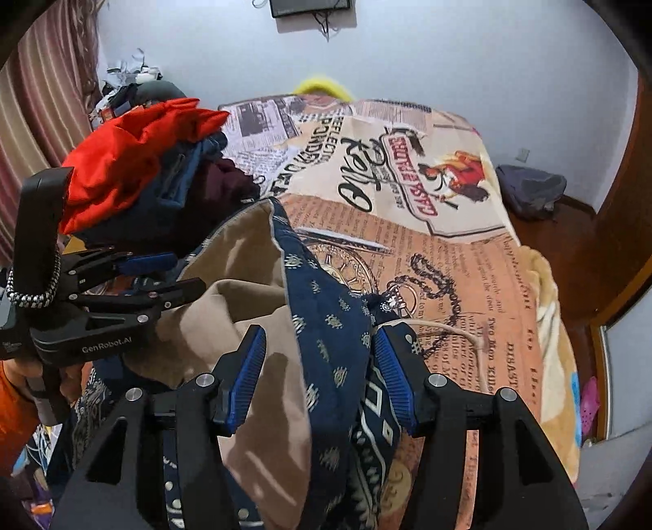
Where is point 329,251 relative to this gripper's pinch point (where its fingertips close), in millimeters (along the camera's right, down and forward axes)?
(13, -61, 177)

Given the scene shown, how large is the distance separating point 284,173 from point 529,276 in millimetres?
419

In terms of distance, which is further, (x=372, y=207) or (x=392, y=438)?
(x=372, y=207)

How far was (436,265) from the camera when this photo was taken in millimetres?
299

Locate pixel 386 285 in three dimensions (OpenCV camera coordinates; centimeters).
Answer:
(8.0, 1.7, 28.5)

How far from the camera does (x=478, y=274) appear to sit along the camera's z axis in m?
0.254

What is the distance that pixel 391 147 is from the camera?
0.484m

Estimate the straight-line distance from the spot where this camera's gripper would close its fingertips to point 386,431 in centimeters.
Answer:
6.6

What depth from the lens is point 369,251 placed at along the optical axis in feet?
1.031

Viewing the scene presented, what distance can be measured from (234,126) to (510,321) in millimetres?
679

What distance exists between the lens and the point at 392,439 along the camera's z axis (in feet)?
0.376

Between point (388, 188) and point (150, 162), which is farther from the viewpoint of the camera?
point (388, 188)

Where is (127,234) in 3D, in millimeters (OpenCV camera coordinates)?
(-249, -49, 257)

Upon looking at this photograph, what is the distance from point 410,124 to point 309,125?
9.92 inches

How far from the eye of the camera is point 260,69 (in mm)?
1036

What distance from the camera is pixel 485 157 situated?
0.477 m

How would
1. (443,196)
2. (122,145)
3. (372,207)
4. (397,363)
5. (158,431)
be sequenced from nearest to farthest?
(158,431) → (397,363) → (122,145) → (372,207) → (443,196)

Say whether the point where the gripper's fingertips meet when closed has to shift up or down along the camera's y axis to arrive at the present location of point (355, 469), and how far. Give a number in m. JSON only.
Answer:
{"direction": "down", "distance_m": 0.068}

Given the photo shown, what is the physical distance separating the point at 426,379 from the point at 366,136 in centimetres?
56.2

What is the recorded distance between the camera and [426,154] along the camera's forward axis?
479mm

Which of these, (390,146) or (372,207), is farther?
(390,146)

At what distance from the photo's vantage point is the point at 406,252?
31.5 centimetres

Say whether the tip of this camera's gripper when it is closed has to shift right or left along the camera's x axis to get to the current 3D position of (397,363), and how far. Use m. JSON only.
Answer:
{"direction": "right", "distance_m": 0.028}

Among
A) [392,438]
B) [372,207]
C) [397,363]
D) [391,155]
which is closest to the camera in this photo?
[397,363]

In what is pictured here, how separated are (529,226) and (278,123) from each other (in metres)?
1.299

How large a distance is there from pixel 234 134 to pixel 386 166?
37.2 cm

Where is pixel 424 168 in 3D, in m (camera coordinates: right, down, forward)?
(0.222, -0.213, 0.458)
